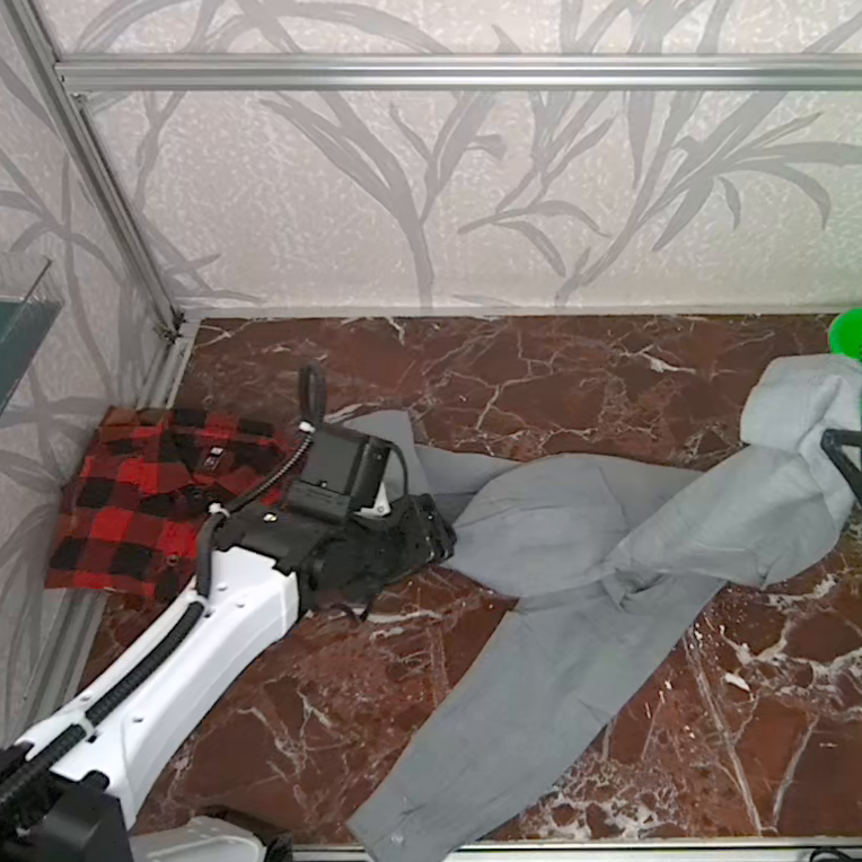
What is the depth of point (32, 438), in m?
0.970
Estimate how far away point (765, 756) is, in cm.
85.0
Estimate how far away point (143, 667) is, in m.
0.480
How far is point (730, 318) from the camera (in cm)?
126.1
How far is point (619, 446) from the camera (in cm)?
109.6
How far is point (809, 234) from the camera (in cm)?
119.6
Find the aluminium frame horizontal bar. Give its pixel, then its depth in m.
(71, 69), 0.964 m
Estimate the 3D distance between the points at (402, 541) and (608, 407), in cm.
46.0
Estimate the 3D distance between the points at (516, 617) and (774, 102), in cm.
70.5
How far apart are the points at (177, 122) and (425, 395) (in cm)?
46.8
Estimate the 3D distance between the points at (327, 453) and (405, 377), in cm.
52.0
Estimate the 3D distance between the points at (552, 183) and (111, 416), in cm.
65.8
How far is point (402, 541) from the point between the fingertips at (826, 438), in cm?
38.0
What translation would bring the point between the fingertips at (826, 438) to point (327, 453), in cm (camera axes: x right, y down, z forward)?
-37.6, 1.5, 6.0
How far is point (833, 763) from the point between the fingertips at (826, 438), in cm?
43.5
